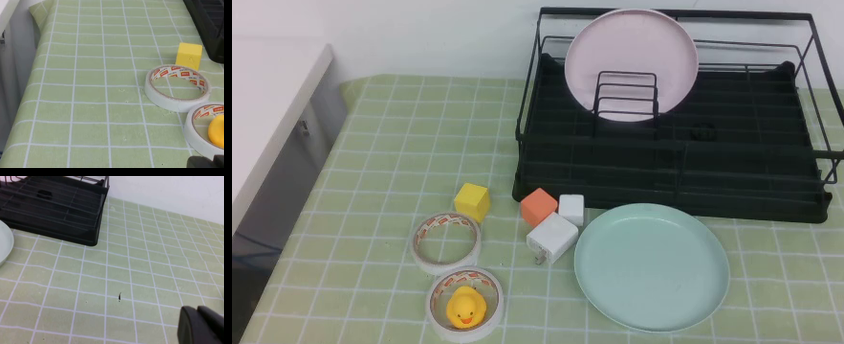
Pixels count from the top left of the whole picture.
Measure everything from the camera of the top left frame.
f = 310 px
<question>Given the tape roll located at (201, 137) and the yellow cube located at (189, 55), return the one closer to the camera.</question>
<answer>the tape roll</answer>
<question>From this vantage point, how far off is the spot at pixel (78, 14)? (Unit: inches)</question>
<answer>26.1 in</answer>
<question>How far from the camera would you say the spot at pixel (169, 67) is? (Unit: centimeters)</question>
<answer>49.4 cm</answer>
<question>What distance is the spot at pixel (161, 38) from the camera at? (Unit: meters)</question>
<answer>0.599 m</answer>
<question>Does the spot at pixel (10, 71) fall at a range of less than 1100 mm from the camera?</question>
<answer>yes</answer>
